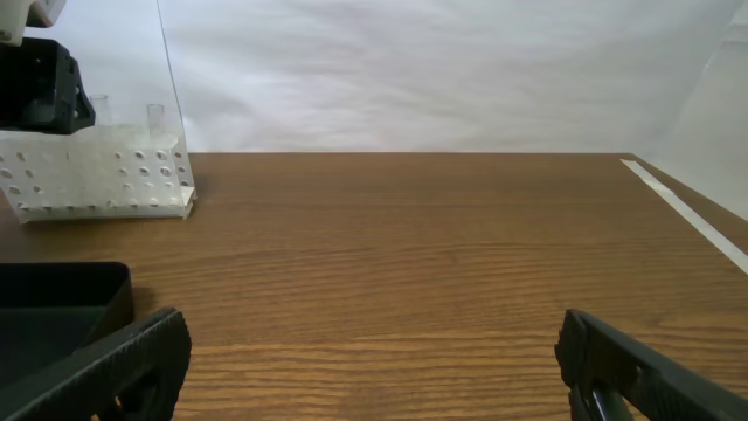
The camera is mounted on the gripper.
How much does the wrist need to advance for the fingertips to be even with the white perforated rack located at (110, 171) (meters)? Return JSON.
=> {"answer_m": 0.282}
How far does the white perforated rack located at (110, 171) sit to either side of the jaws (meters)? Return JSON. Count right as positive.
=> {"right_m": -0.305}
